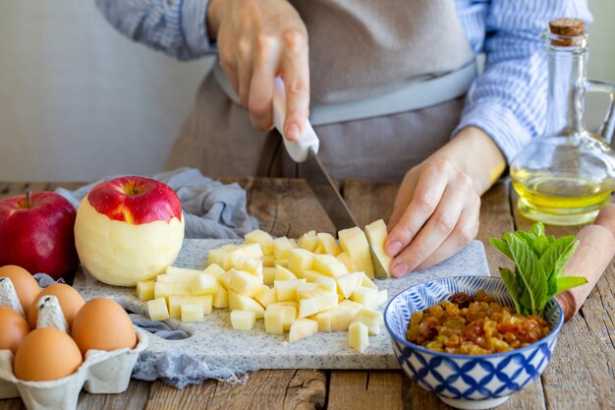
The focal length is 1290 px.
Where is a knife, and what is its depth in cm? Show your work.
Position in the image: (316, 171)
Edge pixels: (275, 79), (377, 277)
Apparent span = √((377 - 275)² + (277 - 79)²) = 223 px
Physical span ≈ 18.8 cm
Depth = focal length × physical span / apparent span = 1290 × 18.8 / 223 = 108.8 cm
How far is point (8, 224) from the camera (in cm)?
100.3
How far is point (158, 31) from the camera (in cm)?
129.6
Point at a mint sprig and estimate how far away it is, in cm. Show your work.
Position in the image: (536, 266)
Edge pixels: (534, 223), (538, 314)
Apparent span = √((538 - 534)² + (314 - 223)²) = 91 px
Physical span ≈ 6.2 cm
Depth = focal length × physical span / apparent span = 1290 × 6.2 / 91 = 87.9 cm
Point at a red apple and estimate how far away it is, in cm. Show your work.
Position in the image: (129, 230)
Edge pixels: (84, 267), (173, 191)
Apparent span = √((173 - 84)² + (267 - 191)²) = 117 px
Physical span ≈ 9.0 cm
Depth = focal length × physical span / apparent span = 1290 × 9.0 / 117 = 99.2 cm
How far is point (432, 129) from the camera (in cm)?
127.6
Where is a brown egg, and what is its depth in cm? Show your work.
Position in the image: (46, 356)
Edge pixels: (14, 364), (78, 349)
Apparent span = √((78 - 14)² + (364 - 349)²) = 66 px
Physical span ≈ 4.2 cm
Depth = focal length × physical span / apparent span = 1290 × 4.2 / 66 = 82.1 cm
